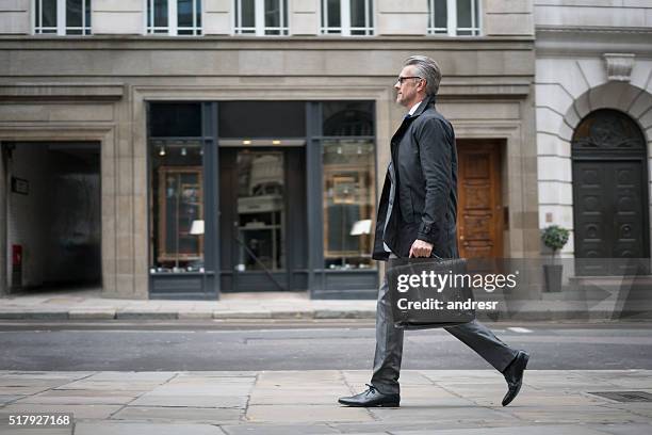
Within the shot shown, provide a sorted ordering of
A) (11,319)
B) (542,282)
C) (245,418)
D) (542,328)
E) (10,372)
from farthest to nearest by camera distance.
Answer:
(542,282)
(11,319)
(542,328)
(10,372)
(245,418)

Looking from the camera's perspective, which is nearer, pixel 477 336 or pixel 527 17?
pixel 477 336

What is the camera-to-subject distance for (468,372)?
291 inches

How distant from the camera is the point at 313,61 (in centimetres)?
1800

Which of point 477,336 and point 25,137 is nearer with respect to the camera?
point 477,336

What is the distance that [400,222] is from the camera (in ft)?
17.6

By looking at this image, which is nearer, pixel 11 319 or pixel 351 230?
pixel 11 319

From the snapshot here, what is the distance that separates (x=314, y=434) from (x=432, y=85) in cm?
240

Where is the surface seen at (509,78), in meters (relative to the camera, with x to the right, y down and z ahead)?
(3.94, -2.98, 18.36)

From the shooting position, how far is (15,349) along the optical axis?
9.39m

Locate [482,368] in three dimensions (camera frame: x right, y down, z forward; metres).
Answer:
(1.46, 1.41, 7.99)

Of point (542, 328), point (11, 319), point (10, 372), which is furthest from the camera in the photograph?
point (11, 319)

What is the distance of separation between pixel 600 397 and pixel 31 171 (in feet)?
54.7

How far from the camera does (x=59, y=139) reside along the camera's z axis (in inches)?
695

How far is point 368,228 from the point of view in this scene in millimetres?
18359

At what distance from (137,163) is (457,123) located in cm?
679

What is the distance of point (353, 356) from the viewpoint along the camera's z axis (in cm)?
884

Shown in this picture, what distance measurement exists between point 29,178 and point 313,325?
31.3 ft

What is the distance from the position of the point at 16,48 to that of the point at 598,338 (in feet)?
42.5

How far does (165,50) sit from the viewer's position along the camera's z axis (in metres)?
17.8

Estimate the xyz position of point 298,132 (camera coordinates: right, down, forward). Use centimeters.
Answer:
(-58, -179, 1814)

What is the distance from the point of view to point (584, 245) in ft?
62.2

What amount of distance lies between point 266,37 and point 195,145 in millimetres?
2710
